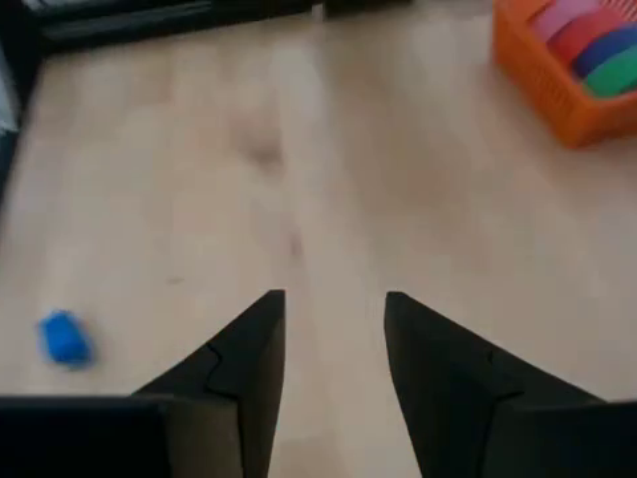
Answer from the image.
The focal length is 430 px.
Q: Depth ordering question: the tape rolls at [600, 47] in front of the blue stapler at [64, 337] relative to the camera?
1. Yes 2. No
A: 2.
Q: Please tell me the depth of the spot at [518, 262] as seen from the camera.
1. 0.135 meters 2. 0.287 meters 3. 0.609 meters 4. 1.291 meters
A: 2.
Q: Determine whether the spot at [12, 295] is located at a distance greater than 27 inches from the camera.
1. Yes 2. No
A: 2.
